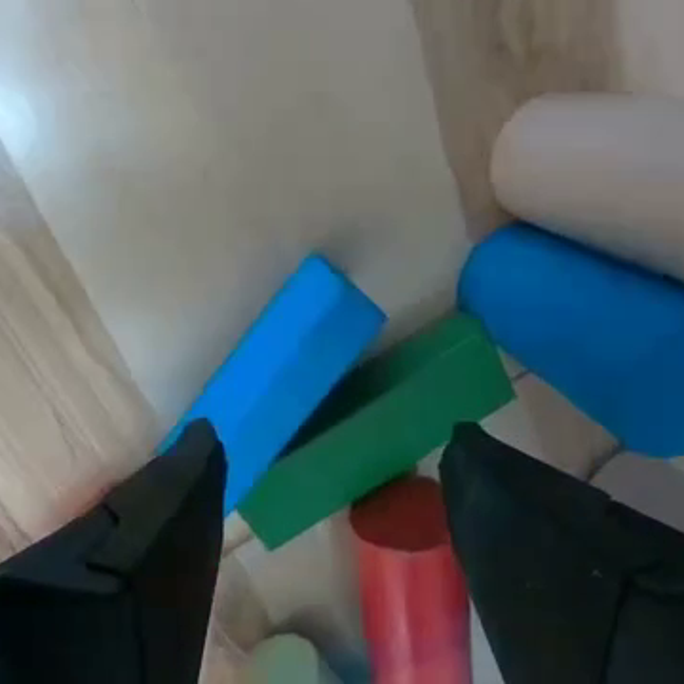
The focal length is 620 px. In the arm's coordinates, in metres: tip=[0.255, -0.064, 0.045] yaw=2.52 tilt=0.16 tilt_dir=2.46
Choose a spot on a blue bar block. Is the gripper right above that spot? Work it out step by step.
Blue bar block: at (320, 322)
Spot straight below the gripper: (305, 402)
Offset right in the picture ≈ 0.003 m
Offset up in the picture ≈ 0.018 m
Picture right, in the arm's axes = (cos(yaw), sin(yaw)) = (cos(2.52), sin(2.52)) = (-0.813, 0.582)
Picture up, in the arm's axes = (-sin(yaw), cos(yaw)) = (-0.582, -0.813)
Move = offset right × picture right + offset up × picture up = 0.003 × (-0.813, 0.582) + 0.018 × (-0.582, -0.813) = (-0.013, -0.013) m
New position = tip + move = (0.255, -0.064) + (-0.013, -0.013) = (0.242, -0.077) m
Distance to move = √((-0.013)² + (-0.013)²) = 0.018 m
Lined up (within 0.02 m)? 0.018 < 0.02, so yes
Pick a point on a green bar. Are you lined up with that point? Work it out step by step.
Green bar: at (434, 382)
Spot straight below the gripper: (305, 402)
Offset right in the picture ≈ 0.033 m
Offset up in the picture ≈ -0.002 m
Picture right, in the arm's axes = (cos(yaw), sin(yaw)) = (cos(2.52), sin(2.52)) = (-0.813, 0.582)
Picture up, in the arm's axes = (-sin(yaw), cos(yaw)) = (-0.582, -0.813)
Move = offset right × picture right + offset up × picture up = 0.033 × (-0.813, 0.582) + (-0.002) × (-0.582, -0.813) = (-0.026, 0.021) m
New position = tip + move = (0.255, -0.064) + (-0.026, 0.021) = (0.229, -0.043) m
Distance to move = √((-0.026)² + 0.021²) = 0.033 m
Lined up (within 0.02 m)? 0.033 ≥ 0.02, so no
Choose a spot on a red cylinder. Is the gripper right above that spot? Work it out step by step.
Red cylinder: at (413, 588)
Spot straight below the gripper: (305, 402)
Offset right in the picture ≈ 0.026 m
Offset up in the picture ≈ -0.050 m
Picture right, in the arm's axes = (cos(yaw), sin(yaw)) = (cos(2.52), sin(2.52)) = (-0.813, 0.582)
Picture up, in the arm's axes = (-sin(yaw), cos(yaw)) = (-0.582, -0.813)
Move = offset right × picture right + offset up × picture up = 0.026 × (-0.813, 0.582) + (-0.050) × (-0.582, -0.813) = (0.008, 0.056) m
New position = tip + move = (0.255, -0.064) + (0.008, 0.056) = (0.263, -0.008) m
Distance to move = √(0.008² + 0.056²) = 0.057 m
Lined up (within 0.02 m)? 0.057 ≥ 0.02, so no
